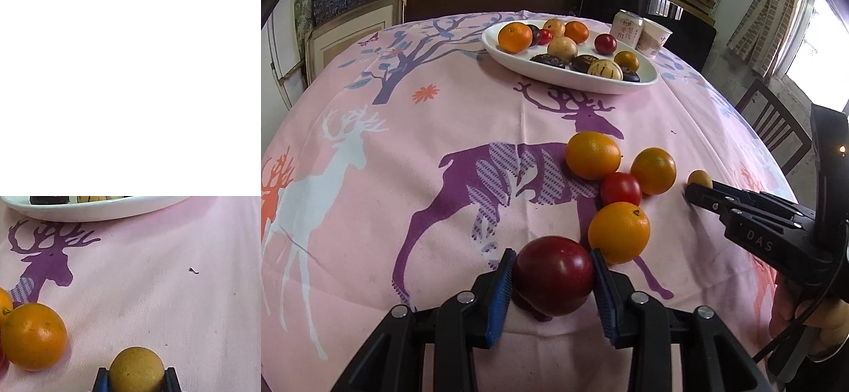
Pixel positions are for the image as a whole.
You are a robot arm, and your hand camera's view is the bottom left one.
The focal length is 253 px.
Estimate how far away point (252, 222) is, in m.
0.204
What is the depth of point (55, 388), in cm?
13.1
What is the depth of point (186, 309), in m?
0.155
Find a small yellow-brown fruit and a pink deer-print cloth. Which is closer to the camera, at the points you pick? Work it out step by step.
Small yellow-brown fruit: at (136, 377), depth ≈ 11.2 cm
Pink deer-print cloth: at (217, 278), depth ≈ 16.8 cm
Depths: 11.2 < 16.8
Answer: small yellow-brown fruit
